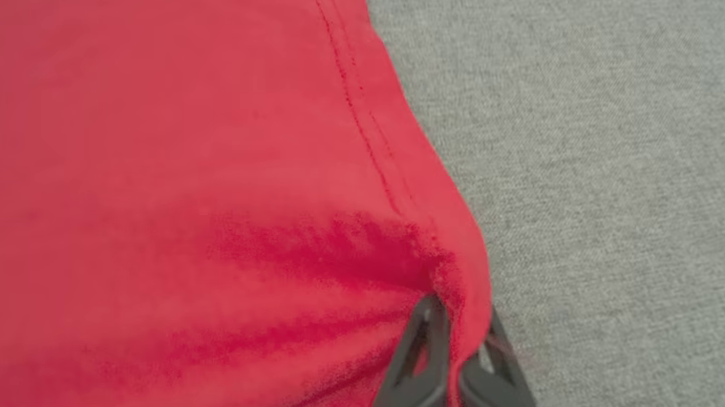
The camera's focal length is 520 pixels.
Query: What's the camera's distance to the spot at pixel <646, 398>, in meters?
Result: 0.113
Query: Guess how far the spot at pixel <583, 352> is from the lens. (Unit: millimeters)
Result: 120
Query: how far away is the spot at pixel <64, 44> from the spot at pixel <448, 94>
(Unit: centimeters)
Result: 12.2
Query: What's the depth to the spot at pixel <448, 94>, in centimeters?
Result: 16.9
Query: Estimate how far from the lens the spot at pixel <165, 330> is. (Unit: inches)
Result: 4.8
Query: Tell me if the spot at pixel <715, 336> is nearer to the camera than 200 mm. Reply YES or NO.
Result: YES
